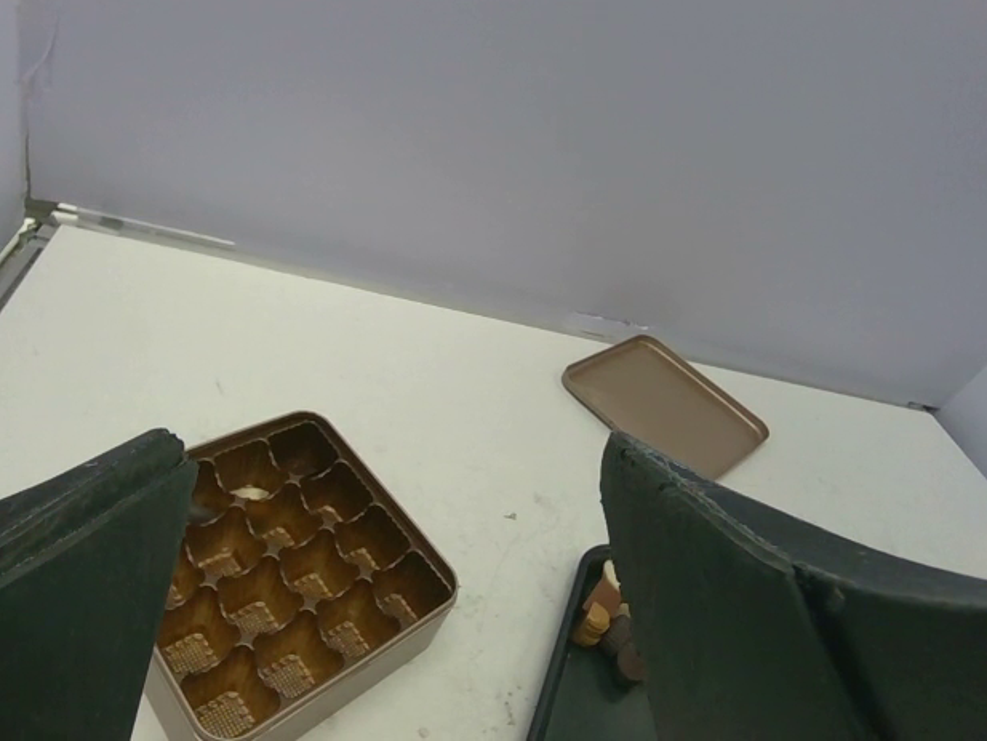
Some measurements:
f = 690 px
Distance from the end of the fingers to the black tray at column 587, row 708, please.
Answer:
about 406 mm
